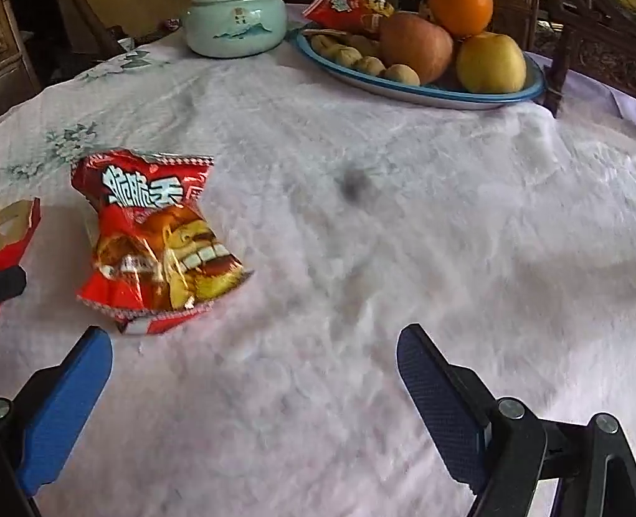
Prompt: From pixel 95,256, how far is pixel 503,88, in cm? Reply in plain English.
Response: About 38.0cm, straight-line.

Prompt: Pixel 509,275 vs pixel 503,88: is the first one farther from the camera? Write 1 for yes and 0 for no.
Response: 0

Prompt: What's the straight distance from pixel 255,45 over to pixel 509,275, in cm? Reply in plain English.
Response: Around 38.6cm.

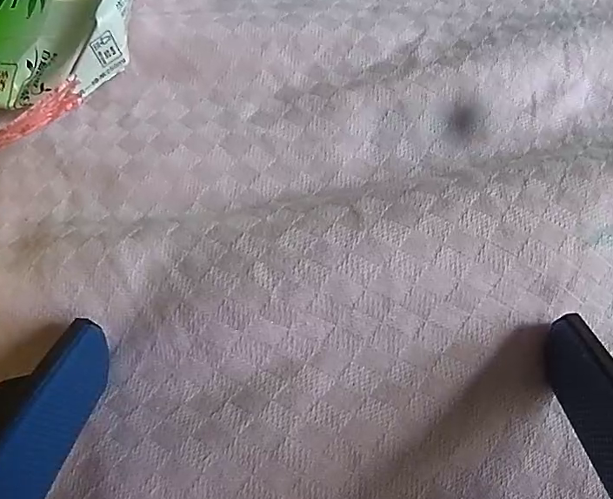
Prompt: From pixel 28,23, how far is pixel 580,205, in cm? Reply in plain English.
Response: About 16.4cm, straight-line.

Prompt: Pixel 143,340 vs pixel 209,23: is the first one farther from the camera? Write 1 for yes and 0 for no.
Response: 0

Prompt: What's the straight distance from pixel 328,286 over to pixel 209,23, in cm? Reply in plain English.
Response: Around 9.4cm.

